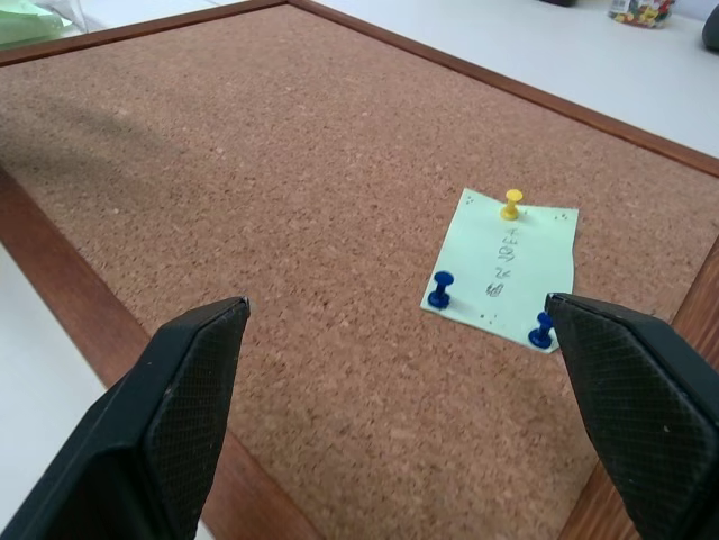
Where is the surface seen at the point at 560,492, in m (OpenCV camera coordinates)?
(0.060, 0.065, 0.126)

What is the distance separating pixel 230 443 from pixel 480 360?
8.8 cm

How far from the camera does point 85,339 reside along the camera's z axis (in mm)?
152

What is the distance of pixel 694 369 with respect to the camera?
66 mm

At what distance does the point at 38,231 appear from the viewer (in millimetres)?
187

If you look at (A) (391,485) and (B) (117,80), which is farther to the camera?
(B) (117,80)

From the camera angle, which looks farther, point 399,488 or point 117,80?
point 117,80

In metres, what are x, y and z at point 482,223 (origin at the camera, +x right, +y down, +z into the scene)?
(0.061, -0.022, 0.206)

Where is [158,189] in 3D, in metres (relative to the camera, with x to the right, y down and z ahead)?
(-0.094, -0.039, 0.211)

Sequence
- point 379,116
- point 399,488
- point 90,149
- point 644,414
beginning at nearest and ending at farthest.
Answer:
1. point 644,414
2. point 399,488
3. point 90,149
4. point 379,116

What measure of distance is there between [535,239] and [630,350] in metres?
0.136

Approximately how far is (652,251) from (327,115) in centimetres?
19.2

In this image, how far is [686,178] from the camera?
0.823 feet

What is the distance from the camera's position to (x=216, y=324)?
0.274 ft

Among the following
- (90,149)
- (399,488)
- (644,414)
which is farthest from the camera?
(90,149)

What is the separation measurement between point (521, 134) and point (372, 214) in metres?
0.130

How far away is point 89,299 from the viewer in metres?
0.164

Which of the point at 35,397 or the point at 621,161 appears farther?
the point at 621,161

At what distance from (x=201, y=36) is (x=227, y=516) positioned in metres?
0.356

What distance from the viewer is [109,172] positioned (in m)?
0.217

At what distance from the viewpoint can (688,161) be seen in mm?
262

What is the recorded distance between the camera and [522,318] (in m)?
0.170

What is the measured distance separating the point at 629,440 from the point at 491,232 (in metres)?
0.137
